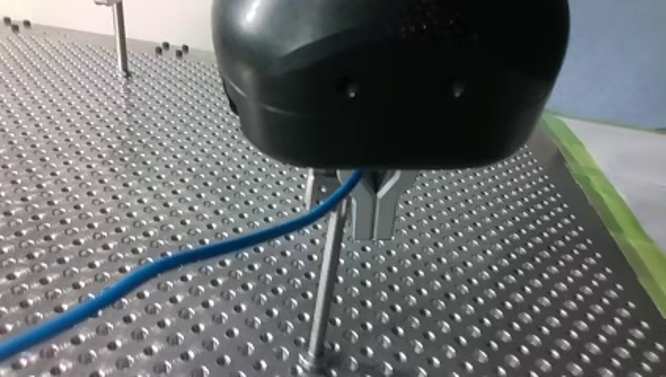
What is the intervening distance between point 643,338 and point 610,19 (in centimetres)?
70.6

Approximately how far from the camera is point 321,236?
37.6cm

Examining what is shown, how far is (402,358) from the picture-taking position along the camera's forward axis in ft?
0.94

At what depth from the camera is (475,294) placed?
343 millimetres

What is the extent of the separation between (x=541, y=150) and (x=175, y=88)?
1.515 ft

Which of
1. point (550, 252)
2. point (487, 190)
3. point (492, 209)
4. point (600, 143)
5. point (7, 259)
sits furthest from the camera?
point (600, 143)

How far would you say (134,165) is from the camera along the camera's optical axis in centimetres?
42.8

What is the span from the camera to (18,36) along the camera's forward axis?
0.67 m

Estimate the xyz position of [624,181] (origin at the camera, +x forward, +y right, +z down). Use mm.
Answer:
(560, 334, -26)

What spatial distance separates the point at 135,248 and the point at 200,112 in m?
0.25

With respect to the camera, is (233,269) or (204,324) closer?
(204,324)

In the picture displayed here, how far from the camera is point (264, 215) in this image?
388 millimetres

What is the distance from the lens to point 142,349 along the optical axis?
26.3 cm

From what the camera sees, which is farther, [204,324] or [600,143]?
[600,143]

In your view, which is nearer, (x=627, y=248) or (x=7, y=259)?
(x=7, y=259)

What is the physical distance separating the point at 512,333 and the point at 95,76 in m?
0.56

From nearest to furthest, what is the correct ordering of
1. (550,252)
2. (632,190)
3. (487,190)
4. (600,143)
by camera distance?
(550,252) < (487,190) < (632,190) < (600,143)

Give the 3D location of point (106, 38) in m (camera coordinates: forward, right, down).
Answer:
(0.724, -0.351, -0.249)

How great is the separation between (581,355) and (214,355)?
0.23m

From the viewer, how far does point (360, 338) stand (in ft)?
0.96

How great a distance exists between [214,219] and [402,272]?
5.97 inches

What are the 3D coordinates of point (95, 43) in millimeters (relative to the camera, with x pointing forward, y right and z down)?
(696, -354, -233)

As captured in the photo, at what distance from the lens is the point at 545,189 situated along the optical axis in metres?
0.51
